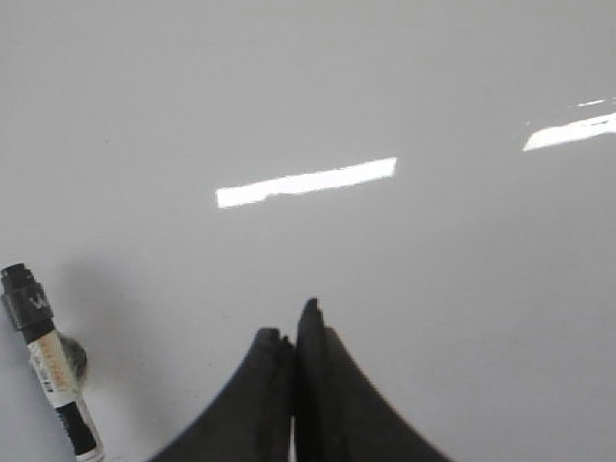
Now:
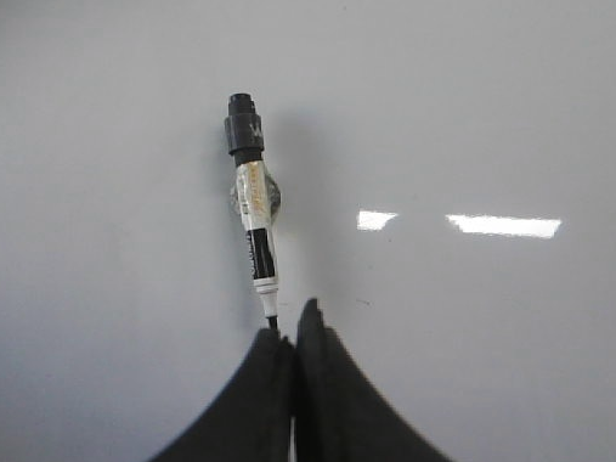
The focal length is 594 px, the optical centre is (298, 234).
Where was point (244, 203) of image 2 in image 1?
[45, 381]
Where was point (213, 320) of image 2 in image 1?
out of view
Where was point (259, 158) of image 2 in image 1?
[50, 329]
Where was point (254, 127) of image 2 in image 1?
[35, 299]
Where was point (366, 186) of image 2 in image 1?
[173, 316]
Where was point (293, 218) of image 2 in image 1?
[105, 367]
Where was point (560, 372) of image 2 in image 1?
hidden
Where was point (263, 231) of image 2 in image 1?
[72, 406]
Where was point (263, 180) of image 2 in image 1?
[60, 350]
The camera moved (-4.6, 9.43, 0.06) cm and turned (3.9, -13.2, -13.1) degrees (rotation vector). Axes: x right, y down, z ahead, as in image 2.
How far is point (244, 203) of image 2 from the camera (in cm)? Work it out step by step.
Same point in image 1: (45, 381)
Lens distortion: small
With the camera's turn undone = (45, 381) rotated by (-3.9, 13.2, 13.1) degrees = (162, 369)
Parallax in y = 369 - 203 = 166 px
Pixels from centre = 369 - 234 = 135 px
Depth = (focal length * move down - pixels from centre * move ahead) / parallax = (594 * 9.43 - 135 * 0.06) / 166 = (5601.42 - 8.1) / 166 = 5593.32 / 166 = 33.7 cm
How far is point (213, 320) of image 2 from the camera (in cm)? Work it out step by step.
Same point in image 1: out of view, so can't triangulate
Depth ≈ 36.0 cm
